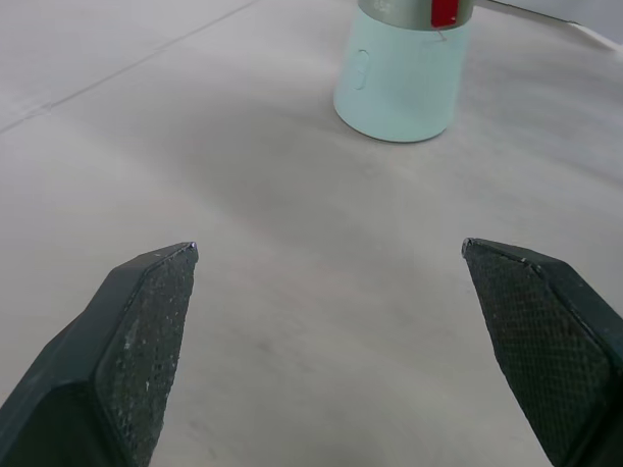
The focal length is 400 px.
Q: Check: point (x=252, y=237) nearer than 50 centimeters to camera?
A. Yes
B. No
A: A
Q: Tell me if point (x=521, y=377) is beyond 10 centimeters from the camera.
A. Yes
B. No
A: B
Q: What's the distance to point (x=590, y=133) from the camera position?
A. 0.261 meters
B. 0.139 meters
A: A
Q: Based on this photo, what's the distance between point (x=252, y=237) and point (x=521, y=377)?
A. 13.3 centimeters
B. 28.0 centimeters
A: A
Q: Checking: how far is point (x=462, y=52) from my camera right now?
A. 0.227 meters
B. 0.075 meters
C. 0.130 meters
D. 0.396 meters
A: A
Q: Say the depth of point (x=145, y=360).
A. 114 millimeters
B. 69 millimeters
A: B
